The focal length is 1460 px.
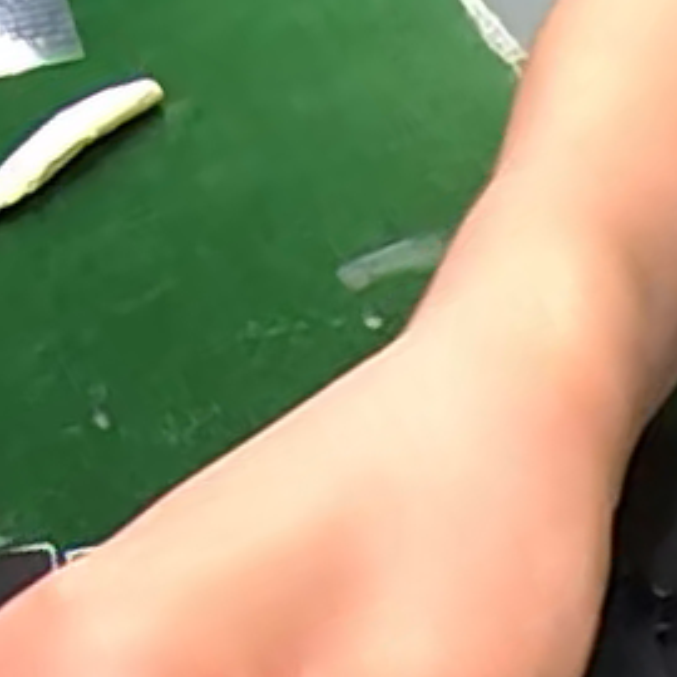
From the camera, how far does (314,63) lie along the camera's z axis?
1.381 ft

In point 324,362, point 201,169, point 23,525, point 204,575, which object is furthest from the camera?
point 201,169

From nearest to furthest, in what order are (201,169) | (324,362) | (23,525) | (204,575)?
(204,575)
(23,525)
(324,362)
(201,169)

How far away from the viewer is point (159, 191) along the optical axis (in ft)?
1.269

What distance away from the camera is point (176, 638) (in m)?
0.155

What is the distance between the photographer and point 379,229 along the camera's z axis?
370mm

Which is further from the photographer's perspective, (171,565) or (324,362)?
(324,362)

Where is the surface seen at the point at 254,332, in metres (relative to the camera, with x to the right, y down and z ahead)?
(-0.020, -0.002, 0.347)

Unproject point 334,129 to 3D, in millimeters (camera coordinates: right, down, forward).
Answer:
(-1, -57, 400)

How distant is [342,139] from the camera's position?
0.396 m

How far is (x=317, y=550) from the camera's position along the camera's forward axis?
165mm

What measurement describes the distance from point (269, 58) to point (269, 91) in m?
0.015

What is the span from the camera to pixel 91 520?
0.312m

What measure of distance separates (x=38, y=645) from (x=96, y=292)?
0.691 ft

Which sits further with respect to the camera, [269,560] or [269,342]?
[269,342]

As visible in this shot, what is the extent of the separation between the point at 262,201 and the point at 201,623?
0.233m

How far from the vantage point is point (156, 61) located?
1.382 ft

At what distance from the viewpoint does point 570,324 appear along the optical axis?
205 mm

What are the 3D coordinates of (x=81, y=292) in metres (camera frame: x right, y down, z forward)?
(-0.064, -0.012, 0.359)

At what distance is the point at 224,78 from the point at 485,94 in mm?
74

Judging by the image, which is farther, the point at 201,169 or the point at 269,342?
the point at 201,169

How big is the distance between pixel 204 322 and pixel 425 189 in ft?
0.233
